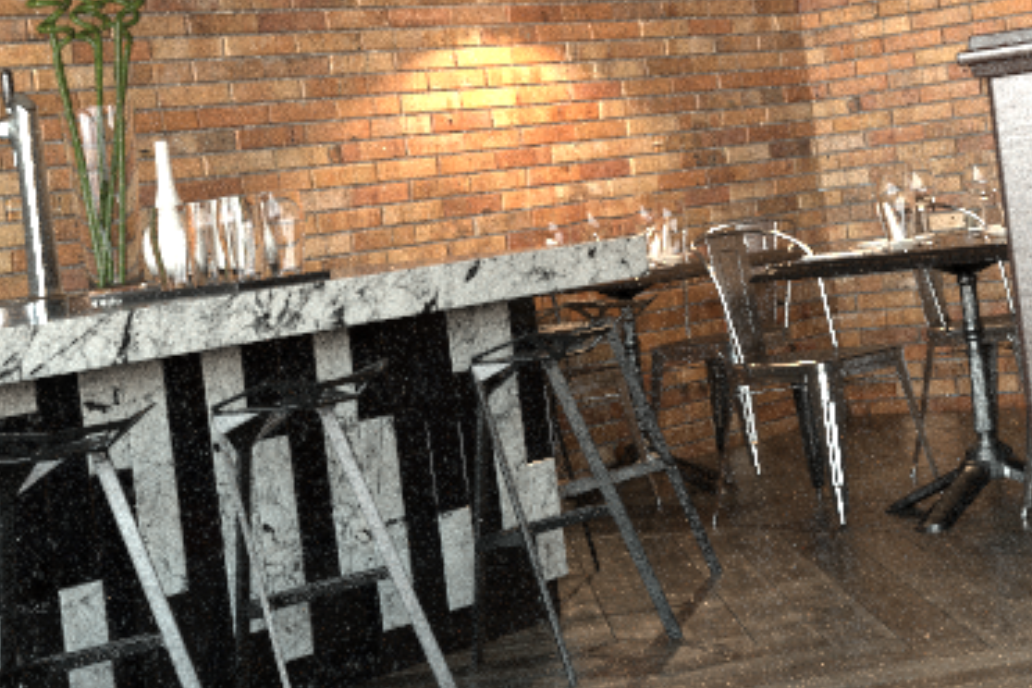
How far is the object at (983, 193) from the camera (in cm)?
702.7
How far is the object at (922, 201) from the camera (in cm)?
683.7
